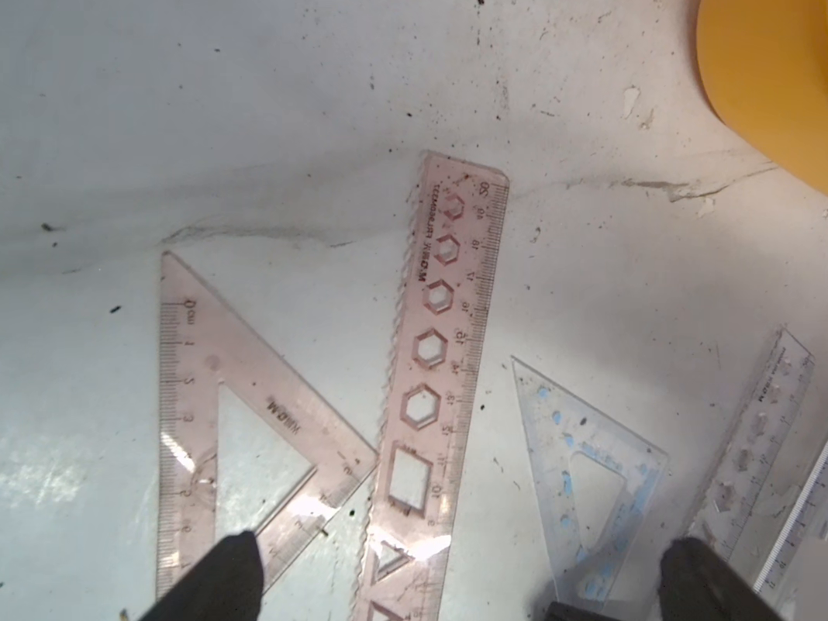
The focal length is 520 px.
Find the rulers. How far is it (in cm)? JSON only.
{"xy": [435, 377], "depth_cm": 17.3}
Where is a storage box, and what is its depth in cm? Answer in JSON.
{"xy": [768, 53], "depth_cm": 17.0}
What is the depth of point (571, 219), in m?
0.19
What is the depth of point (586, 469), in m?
0.20
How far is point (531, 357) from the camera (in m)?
0.19
